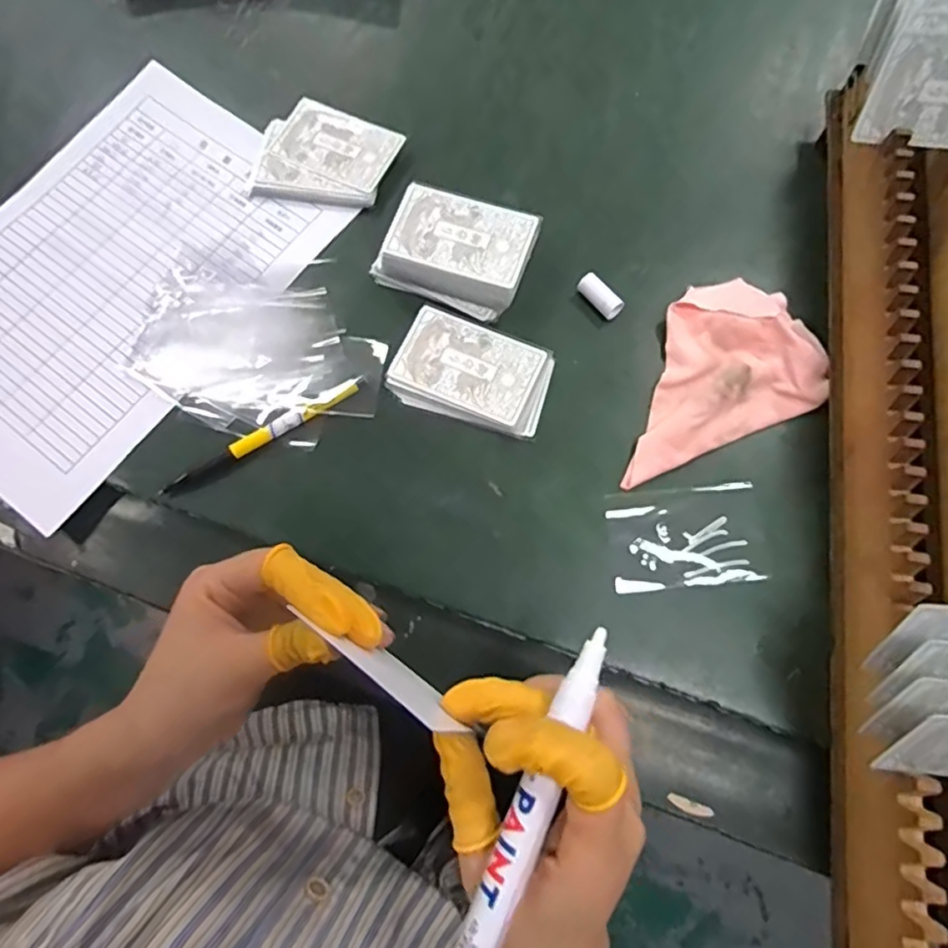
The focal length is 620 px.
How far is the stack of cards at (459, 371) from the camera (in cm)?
38.1
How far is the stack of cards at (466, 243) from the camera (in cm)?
39.4
